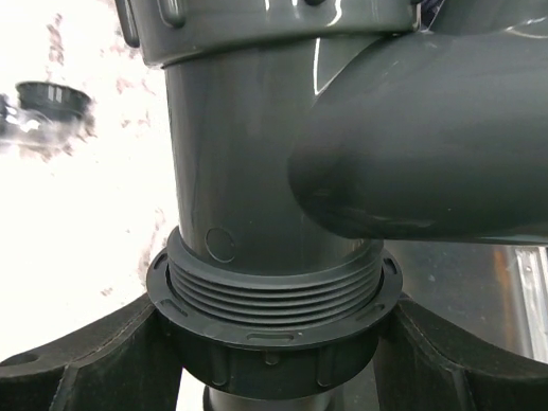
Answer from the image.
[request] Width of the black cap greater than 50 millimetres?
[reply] no
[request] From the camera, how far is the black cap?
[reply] 411 millimetres
